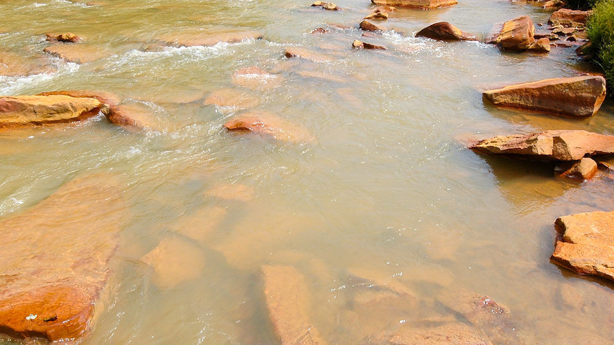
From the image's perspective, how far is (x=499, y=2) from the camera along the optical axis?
1434 centimetres

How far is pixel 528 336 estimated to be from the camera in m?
3.04

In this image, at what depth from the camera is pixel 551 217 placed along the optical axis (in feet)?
14.2

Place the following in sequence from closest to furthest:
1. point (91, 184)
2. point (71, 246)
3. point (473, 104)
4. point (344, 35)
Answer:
point (71, 246)
point (91, 184)
point (473, 104)
point (344, 35)

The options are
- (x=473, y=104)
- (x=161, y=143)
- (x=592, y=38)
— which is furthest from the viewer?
(x=592, y=38)

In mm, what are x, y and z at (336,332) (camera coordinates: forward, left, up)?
(2963, -191, -1056)

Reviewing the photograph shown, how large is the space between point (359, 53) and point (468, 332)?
6.87 m

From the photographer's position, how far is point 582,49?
8.90m

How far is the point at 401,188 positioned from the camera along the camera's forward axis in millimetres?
4634

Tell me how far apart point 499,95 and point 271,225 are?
434 centimetres

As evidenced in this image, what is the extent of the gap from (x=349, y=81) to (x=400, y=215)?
3.77 metres

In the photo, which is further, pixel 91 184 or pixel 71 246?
pixel 91 184

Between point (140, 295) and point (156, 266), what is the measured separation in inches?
12.2

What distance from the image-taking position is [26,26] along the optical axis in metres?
10.2

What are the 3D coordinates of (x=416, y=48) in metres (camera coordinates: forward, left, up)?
(9.44, -2.15, 2.48)

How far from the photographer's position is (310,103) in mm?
6594

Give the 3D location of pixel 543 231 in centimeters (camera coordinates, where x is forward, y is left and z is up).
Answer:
(412, -204, -52)

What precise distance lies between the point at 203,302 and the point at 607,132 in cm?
558

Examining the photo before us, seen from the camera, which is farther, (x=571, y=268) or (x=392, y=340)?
(x=571, y=268)

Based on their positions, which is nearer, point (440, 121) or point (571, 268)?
point (571, 268)

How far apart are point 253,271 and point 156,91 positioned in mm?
4387

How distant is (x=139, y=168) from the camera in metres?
4.76

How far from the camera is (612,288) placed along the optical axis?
11.5ft
